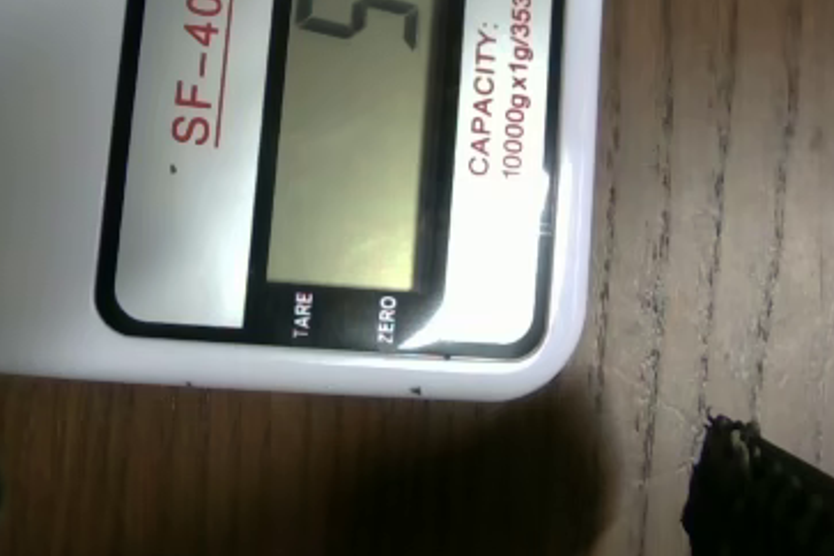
the white scale seen at 106,72 approach-axis distance ahead of gripper (metres): 0.017
lateral correction for the white scale seen at 106,72: left
vertical error from the gripper's centerline to the white scale seen at 106,72, wrist view (metres; use signs: + is down): -0.048
